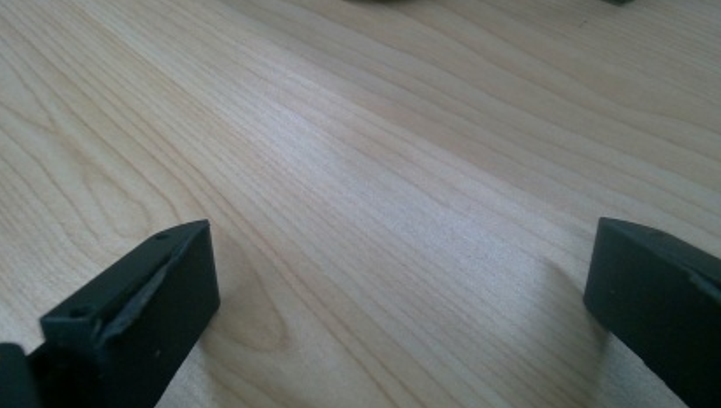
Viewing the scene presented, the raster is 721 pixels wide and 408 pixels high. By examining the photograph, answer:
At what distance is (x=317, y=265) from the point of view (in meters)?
0.131

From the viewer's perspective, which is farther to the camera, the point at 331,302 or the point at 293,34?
the point at 293,34

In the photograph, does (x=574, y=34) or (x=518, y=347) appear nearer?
(x=518, y=347)

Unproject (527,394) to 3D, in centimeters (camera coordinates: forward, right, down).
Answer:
(11.2, 5.0, 5.7)

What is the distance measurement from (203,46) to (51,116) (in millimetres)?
70

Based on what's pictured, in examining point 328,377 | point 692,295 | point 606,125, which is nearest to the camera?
point 692,295

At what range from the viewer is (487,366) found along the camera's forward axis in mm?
116

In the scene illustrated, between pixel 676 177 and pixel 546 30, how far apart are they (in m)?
0.090

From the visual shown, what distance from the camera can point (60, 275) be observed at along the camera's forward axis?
12.8 cm

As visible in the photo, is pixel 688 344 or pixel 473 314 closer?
pixel 688 344

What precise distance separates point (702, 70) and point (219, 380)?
23.1 centimetres

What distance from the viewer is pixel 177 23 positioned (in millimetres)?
187

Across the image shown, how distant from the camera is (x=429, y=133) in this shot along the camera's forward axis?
156 mm

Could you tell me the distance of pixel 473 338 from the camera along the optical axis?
0.119m

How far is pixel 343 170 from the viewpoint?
0.485 feet

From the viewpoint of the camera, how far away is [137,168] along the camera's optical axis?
14.8 cm

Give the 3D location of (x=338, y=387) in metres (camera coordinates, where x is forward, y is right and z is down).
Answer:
(0.113, -0.006, 0.055)

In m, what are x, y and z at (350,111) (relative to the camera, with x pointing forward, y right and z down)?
(0.162, -0.004, -0.039)

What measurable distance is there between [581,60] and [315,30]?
126 mm

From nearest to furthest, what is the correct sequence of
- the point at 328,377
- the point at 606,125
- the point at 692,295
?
the point at 692,295
the point at 328,377
the point at 606,125

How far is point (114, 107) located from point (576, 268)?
0.634 ft

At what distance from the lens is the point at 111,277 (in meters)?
0.068

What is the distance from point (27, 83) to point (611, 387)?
0.834ft
